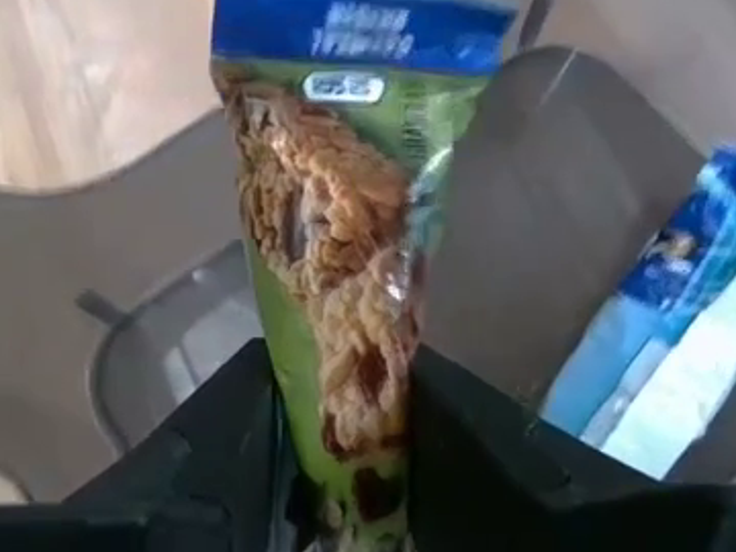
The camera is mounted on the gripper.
Which one's further back, the blue-and-white bar at (685, 307) or the spot at pixel (583, 41)?
Answer: Farther: the spot at pixel (583, 41)
What is the Euclidean distance between the spot at pixel (495, 305) and the blue-and-white bar at (685, 307)?
Answer: About 4.5 centimeters, straight-line.
Is the spot at pixel (671, 232) more distant from the camera than 10 centimeters?
Answer: Yes.
the camera and the spot at pixel (391, 23) more than 3 centimeters apart?
Answer: Yes.
